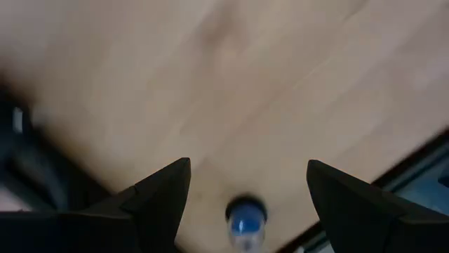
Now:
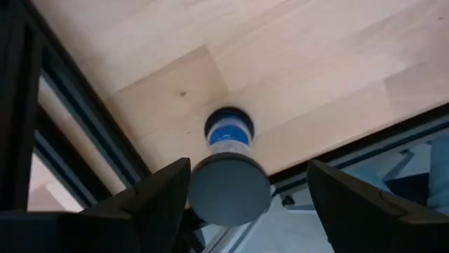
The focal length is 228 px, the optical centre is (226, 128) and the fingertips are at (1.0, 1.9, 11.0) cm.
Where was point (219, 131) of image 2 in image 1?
[237, 224]
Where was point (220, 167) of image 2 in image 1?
out of view
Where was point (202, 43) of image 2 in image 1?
[203, 157]
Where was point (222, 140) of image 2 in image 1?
[239, 234]
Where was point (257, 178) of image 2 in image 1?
out of view
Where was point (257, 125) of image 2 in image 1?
[269, 203]
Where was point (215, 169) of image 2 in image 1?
out of view
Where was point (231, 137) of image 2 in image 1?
[246, 228]
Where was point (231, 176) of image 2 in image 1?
out of view
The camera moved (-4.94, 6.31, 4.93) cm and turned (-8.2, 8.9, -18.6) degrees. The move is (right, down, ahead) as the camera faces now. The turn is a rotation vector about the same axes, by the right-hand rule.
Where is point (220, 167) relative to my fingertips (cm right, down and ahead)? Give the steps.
Match in image 1: out of view, so can't triangulate
Depth ≈ 12.1 cm
Right of the camera = (x - centre x) × depth / focal length = (220 - 226) × 12.1 / 228 = -0.3 cm
Down from the camera = (y - centre y) × depth / focal length = (167 - 128) × 12.1 / 228 = 2.1 cm
From the fingertips = (right, down, depth) - fingertips = (-0.3, 2.1, 12.1) - (1.0, 1.9, 11.0) = (-1.3, 0.2, 1.1) cm
Between the fingers? maybe
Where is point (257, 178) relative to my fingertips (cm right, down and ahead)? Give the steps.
Match in image 1: out of view, so can't triangulate
Depth ≈ 12.2 cm
Right of the camera = (x - centre x) × depth / focal length = (257 - 226) × 12.2 / 228 = 1.7 cm
Down from the camera = (y - centre y) × depth / focal length = (178 - 128) × 12.2 / 228 = 2.7 cm
From the fingertips = (right, down, depth) - fingertips = (1.7, 2.7, 12.2) - (1.0, 1.9, 11.0) = (0.7, 0.8, 1.2) cm
Between the fingers? maybe
